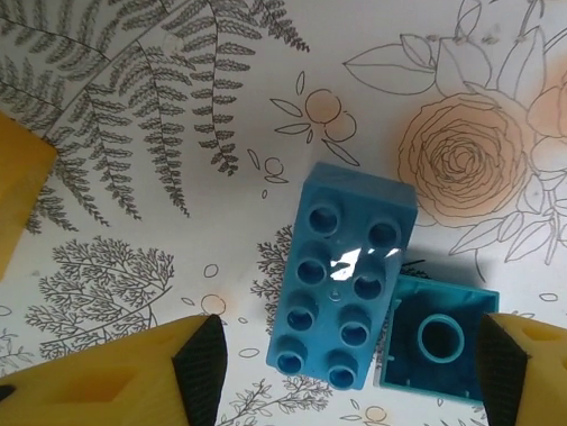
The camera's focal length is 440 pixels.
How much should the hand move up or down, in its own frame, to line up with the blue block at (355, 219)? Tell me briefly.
Offset is 0.4 inches up.
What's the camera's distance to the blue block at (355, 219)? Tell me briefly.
4.6 inches from the camera.
